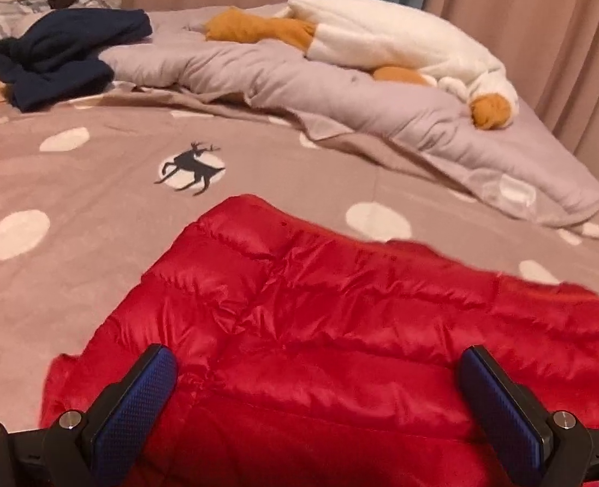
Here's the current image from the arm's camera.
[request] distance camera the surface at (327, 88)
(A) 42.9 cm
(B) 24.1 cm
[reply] A
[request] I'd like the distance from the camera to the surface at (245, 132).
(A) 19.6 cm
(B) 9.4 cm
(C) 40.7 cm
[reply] C
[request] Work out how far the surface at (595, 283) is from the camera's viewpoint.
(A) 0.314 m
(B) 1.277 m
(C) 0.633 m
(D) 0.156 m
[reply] A
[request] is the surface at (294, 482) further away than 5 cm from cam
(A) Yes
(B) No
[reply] A
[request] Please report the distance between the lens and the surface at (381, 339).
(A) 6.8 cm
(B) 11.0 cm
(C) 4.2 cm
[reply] B
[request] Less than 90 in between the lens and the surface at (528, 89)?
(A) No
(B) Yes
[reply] B
